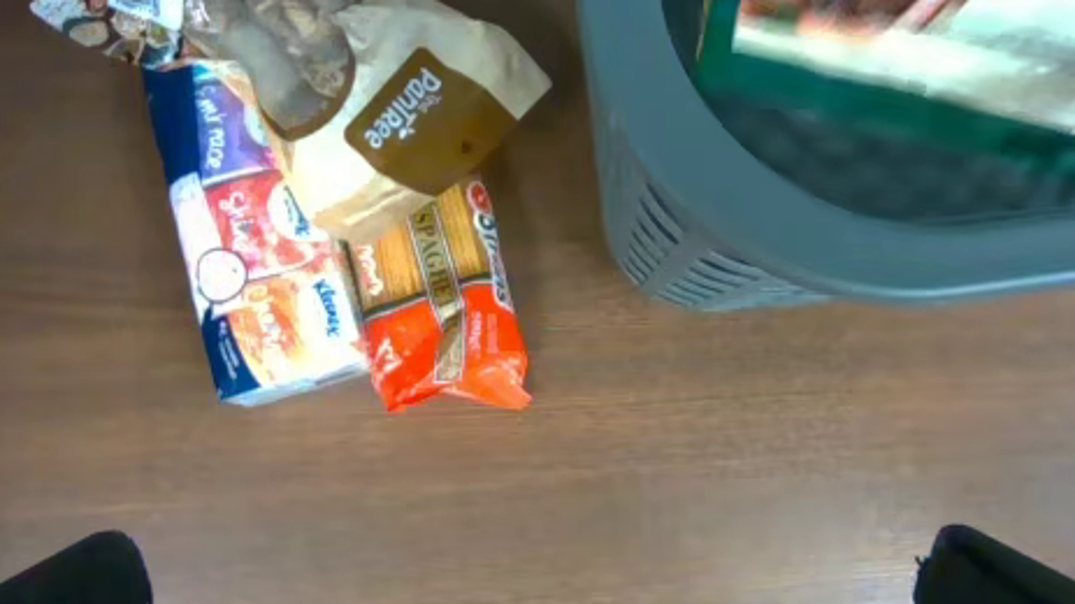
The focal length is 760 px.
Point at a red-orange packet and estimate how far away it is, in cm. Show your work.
Location: (444, 338)
Edge pixels: (364, 322), (507, 289)
Size in pixels = √((507 - 364)² + (322 - 289)²) = 147 px
True size ≈ 7.5 cm
Distance = focal length × true size / size in pixels = 760 × 7.5 / 147 = 38.8 cm
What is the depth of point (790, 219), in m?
0.171
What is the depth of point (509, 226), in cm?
44.3
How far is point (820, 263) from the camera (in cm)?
17.1
